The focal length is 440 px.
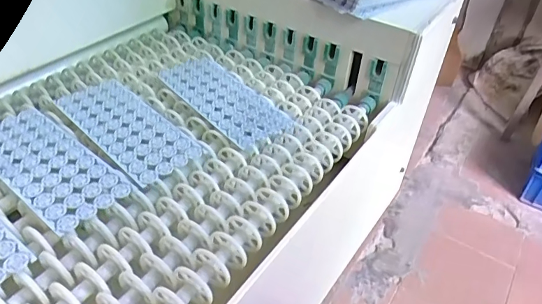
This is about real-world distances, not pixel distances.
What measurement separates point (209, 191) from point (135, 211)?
0.077m

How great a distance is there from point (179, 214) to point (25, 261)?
13.4cm

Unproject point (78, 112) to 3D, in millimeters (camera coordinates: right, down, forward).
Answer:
(-231, -47, 532)

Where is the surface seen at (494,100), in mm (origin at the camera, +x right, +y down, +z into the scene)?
(1248, -286, 2467)

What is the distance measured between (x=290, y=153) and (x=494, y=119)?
90.69 inches

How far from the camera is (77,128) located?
0.512m

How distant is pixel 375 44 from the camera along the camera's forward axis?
1.879 feet

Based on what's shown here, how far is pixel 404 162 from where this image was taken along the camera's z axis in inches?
32.26

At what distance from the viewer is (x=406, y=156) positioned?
0.797m

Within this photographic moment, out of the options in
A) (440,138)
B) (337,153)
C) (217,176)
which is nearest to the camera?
(217,176)

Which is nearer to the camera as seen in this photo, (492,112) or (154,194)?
(154,194)

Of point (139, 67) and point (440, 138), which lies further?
point (440, 138)

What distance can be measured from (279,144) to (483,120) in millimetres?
2146

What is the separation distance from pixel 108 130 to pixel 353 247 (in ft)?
1.729

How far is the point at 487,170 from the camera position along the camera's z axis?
2.120 meters

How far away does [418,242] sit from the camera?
5.367 ft

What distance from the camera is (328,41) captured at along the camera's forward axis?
62.9 centimetres

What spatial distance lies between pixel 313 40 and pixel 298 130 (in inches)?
6.63

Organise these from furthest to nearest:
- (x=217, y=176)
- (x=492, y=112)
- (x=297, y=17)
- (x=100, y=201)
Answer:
1. (x=492, y=112)
2. (x=297, y=17)
3. (x=217, y=176)
4. (x=100, y=201)

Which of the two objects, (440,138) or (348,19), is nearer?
(348,19)

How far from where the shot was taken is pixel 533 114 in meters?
2.142

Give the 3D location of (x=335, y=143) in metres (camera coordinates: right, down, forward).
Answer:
(0.077, -0.010, 0.531)

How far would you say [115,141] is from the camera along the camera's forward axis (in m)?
0.494
